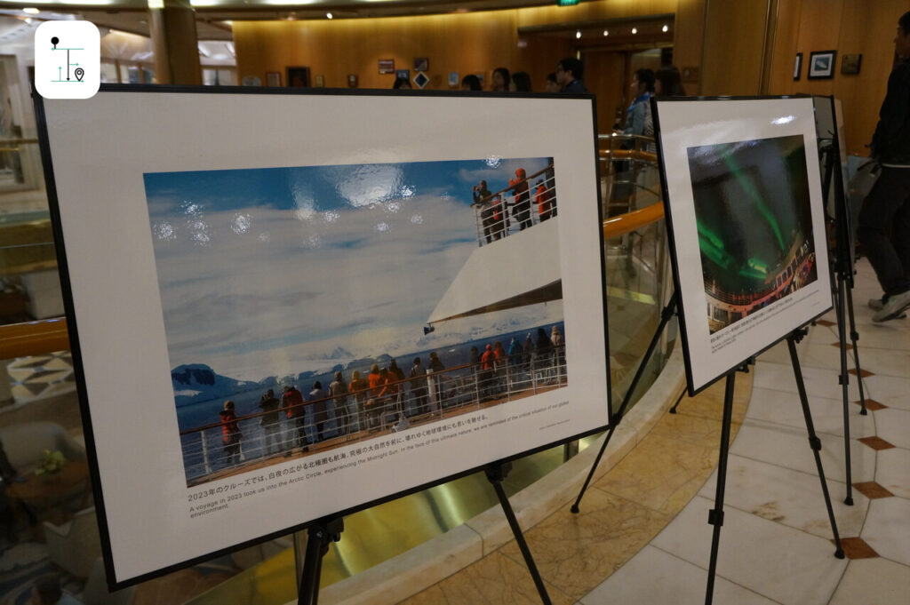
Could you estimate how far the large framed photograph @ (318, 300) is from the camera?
Roughly 1.34 metres.
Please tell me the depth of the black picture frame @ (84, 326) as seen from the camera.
Roughly 1.17 metres.
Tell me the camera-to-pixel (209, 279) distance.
Roughly 1.25 metres.
